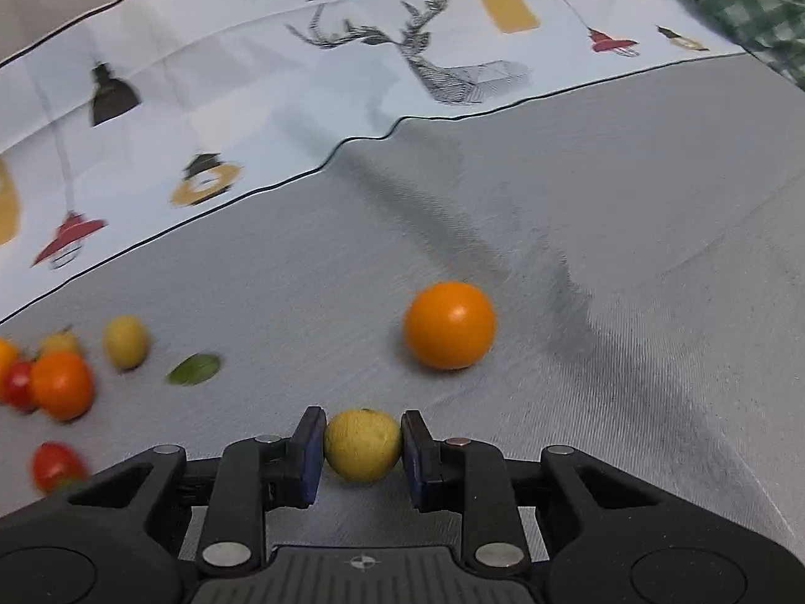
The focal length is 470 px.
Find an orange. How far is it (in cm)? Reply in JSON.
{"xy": [449, 323], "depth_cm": 18.6}
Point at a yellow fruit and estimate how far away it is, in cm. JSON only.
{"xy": [360, 437], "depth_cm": 12.4}
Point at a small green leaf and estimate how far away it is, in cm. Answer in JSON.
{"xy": [198, 367], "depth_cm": 22.7}
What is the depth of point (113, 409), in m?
0.220
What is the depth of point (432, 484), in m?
0.094
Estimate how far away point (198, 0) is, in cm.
37.9
